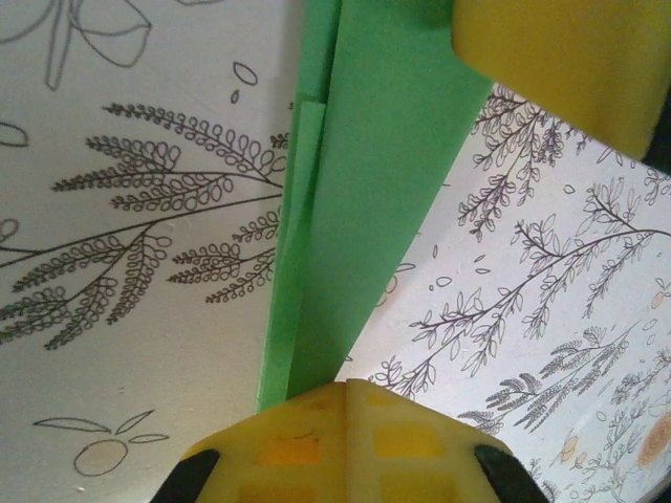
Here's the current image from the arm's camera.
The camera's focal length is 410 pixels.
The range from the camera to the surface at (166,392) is 78 millimetres.
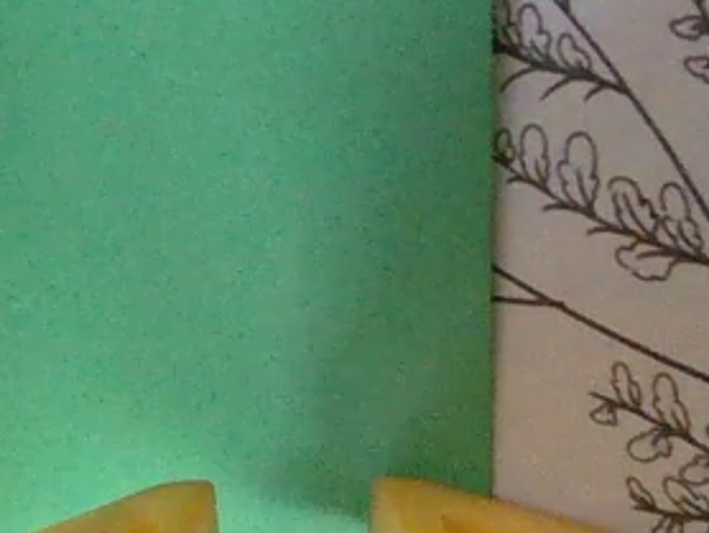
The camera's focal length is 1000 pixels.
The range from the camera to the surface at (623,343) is 75 millimetres.
